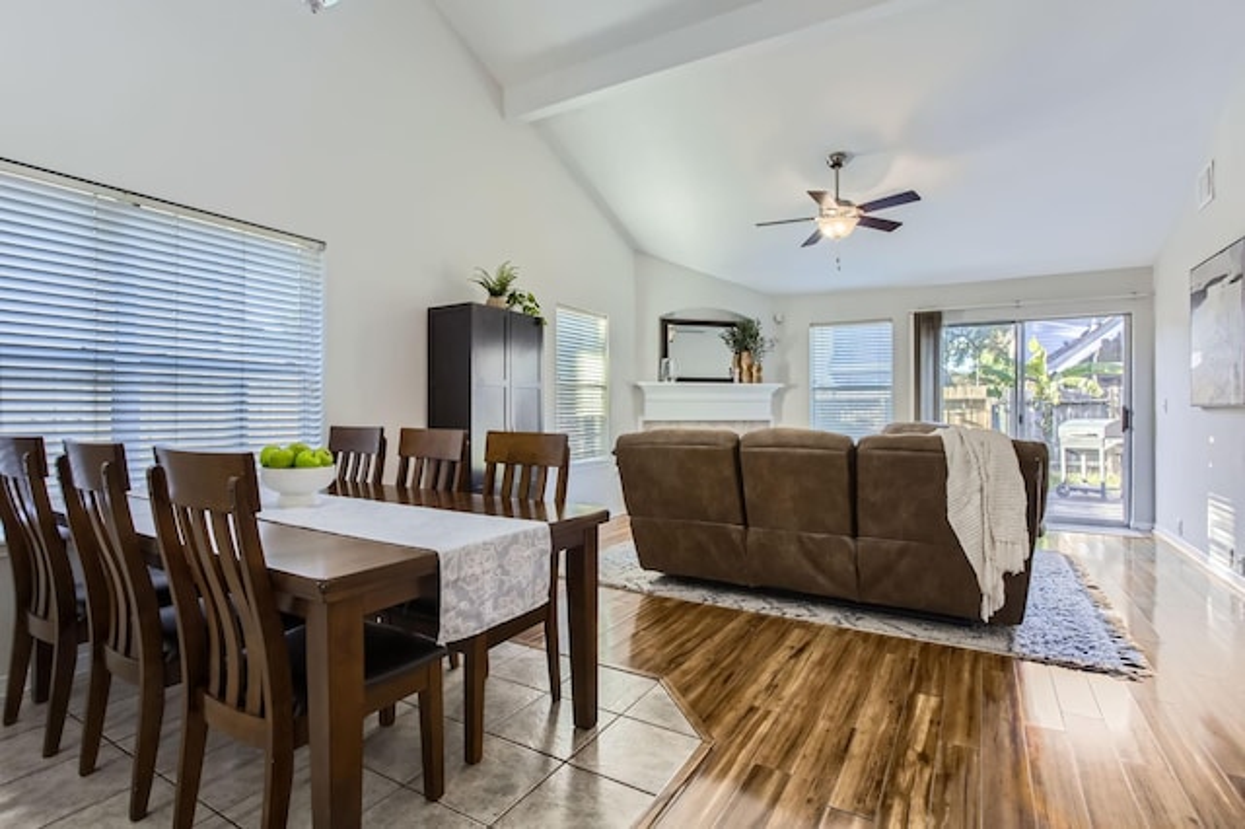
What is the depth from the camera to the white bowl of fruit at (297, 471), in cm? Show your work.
Opposite edges: (259, 474), (336, 474)
Physical size across the line of sight ≈ 26.6 cm
Size in pixels = 336 − 259 = 77 px
Focal length ≈ 620 px
Depth = focal length × physical size ÷ size in pixels = 620 × 26.6 ÷ 77 = 214.2 cm
